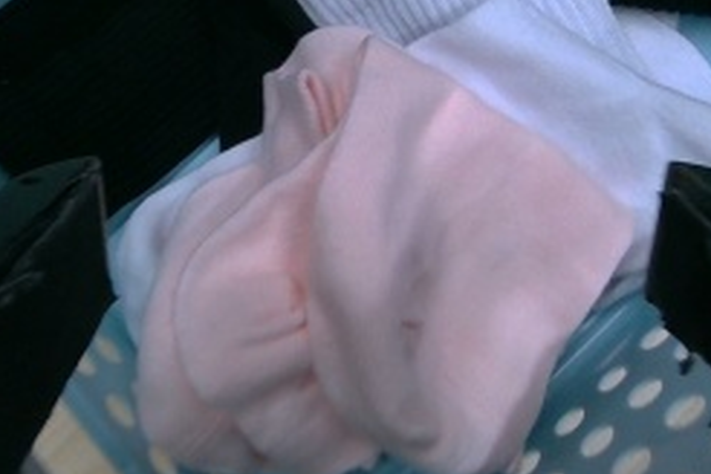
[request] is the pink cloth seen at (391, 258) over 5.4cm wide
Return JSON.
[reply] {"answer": true}
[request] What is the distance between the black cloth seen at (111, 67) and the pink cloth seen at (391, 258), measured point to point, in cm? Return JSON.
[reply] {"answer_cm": 10.4}
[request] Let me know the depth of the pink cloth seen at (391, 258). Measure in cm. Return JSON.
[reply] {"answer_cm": 14.2}
